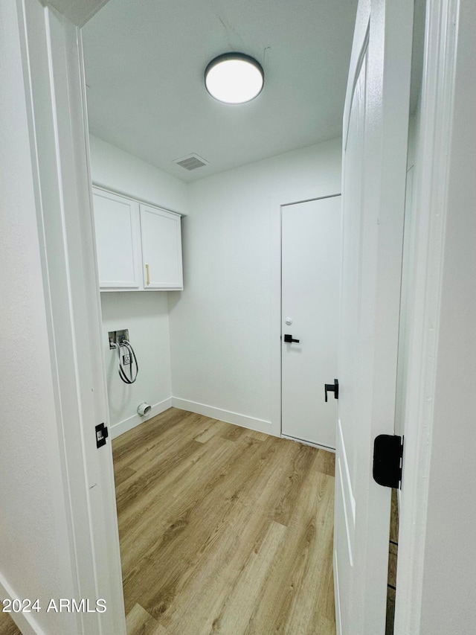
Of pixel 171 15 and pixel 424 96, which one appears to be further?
pixel 171 15

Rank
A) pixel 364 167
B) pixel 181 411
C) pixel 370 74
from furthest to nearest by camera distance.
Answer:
pixel 181 411 > pixel 364 167 > pixel 370 74

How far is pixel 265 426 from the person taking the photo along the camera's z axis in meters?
2.44

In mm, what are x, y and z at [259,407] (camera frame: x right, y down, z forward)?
(216, 887, 2467)

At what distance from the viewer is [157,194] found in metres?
2.36

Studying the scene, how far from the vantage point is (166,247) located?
254 centimetres

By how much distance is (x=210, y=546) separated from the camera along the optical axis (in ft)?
4.50

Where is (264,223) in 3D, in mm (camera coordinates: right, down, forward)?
(239, -849, 2268)

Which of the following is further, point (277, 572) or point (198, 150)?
point (198, 150)

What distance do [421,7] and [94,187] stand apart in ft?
7.01

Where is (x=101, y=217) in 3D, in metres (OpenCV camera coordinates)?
(-1.06, -0.78, 1.95)

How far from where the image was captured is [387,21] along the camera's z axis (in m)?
0.38

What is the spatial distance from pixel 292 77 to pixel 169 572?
8.75 ft

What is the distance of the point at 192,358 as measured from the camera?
2.86 metres

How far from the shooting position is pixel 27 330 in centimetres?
75

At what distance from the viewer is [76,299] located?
70cm

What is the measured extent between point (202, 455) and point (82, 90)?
2.31m

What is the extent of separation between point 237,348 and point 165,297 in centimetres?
109

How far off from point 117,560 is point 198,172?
2739mm

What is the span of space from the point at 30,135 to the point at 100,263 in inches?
57.1

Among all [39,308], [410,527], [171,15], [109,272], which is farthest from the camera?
[109,272]
